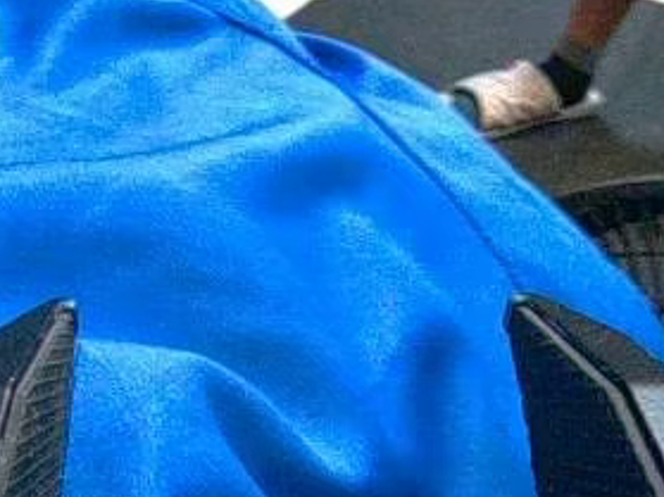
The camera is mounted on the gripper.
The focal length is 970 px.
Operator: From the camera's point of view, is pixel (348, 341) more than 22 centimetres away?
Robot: no
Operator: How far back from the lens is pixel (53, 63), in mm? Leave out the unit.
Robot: 204
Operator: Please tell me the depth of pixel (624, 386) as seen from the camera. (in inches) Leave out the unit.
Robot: 3.6
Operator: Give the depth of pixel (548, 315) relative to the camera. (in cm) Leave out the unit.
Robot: 10.8
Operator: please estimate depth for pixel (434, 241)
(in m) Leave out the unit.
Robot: 0.187
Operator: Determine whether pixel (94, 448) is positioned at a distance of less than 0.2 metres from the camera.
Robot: yes
